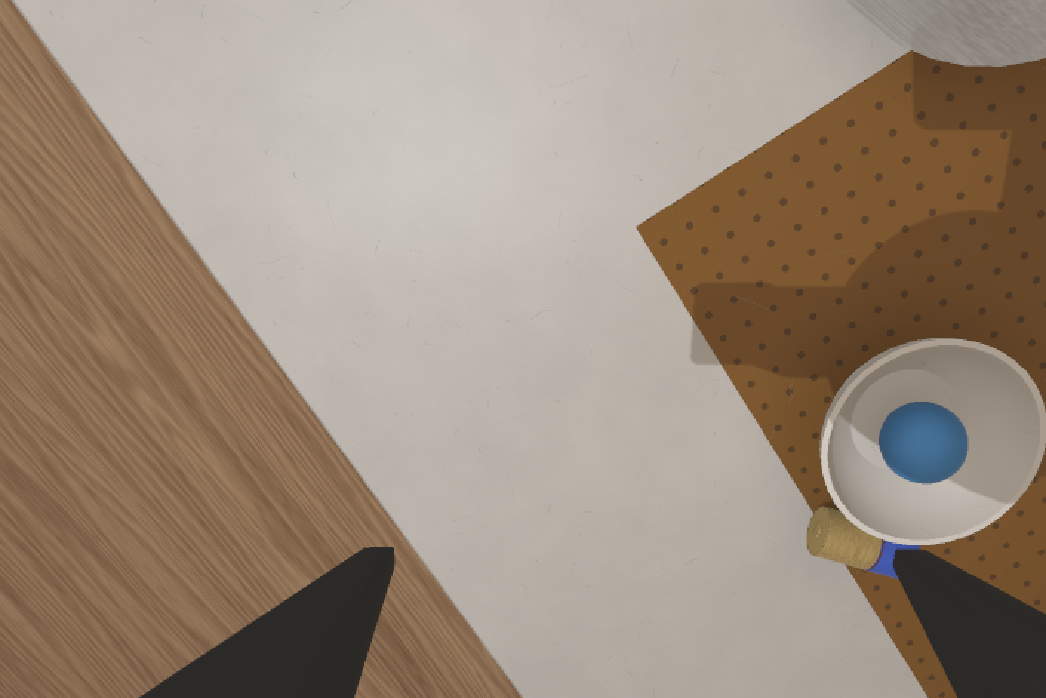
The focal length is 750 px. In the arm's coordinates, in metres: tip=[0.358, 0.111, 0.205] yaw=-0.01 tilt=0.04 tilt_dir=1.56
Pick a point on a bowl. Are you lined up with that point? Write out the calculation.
Bowl: at (985, 414)
Where the gripper would land: (603, 266)
Offset right in the picture ~ 0.192 m
Offset up in the picture ~ -0.071 m
Picture right, in the arm's axes = (cos(yaw), sin(yaw)) = (cos(-0.01), sin(-0.01)) = (1.000, -0.010)
Picture up, in the arm's axes = (-sin(yaw), cos(yaw)) = (0.010, 1.000)
Move = offset right * picture right + offset up * picture up = 0.192 * (1.000, -0.010) + (-0.071) * (0.010, 1.000) = (0.191, -0.073) m
New position = tip + move = (0.358, 0.111) + (0.191, -0.073) = (0.549, 0.038) m
Distance to move = sqrt(0.191**2 + (-0.073)**2) = 0.204 m
Lined up (within 0.02 m)? 0.204 >= 0.02, so no
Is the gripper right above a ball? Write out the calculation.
Ball: at (923, 442)
Where the gripper would land: (603, 266)
Offset right in the picture ~ 0.148 m
Offset up in the picture ~ -0.074 m
Picture right, in the arm's axes = (cos(yaw), sin(yaw)) = (cos(-0.01), sin(-0.01)) = (1.000, -0.010)
Picture up, in the arm's axes = (-sin(yaw), cos(yaw)) = (0.010, 1.000)
Move = offset right * picture right + offset up * picture up = 0.148 * (1.000, -0.010) + (-0.074) * (0.010, 1.000) = (0.147, -0.075) m
New position = tip + move = (0.358, 0.111) + (0.147, -0.075) = (0.505, 0.036) m
Distance to move = sqrt(0.147**2 + (-0.075)**2) = 0.165 m
Lined up (within 0.02 m)? 0.165 >= 0.02, so no
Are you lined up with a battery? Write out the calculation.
Battery: at (849, 543)
Where the gripper would land: (603, 266)
Offset right in the picture ~ 0.125 m
Offset up in the picture ~ -0.136 m
Picture right, in the arm's axes = (cos(yaw), sin(yaw)) = (cos(-0.01), sin(-0.01)) = (1.000, -0.010)
Picture up, in the arm's axes = (-sin(yaw), cos(yaw)) = (0.010, 1.000)
Move = offset right * picture right + offset up * picture up = 0.125 * (1.000, -0.010) + (-0.136) * (0.010, 1.000) = (0.124, -0.137) m
New position = tip + move = (0.358, 0.111) + (0.124, -0.137) = (0.482, -0.026) m
Distance to move = sqrt(0.124**2 + (-0.137)**2) = 0.185 m
Lined up (within 0.02 m)? 0.185 >= 0.02, so no
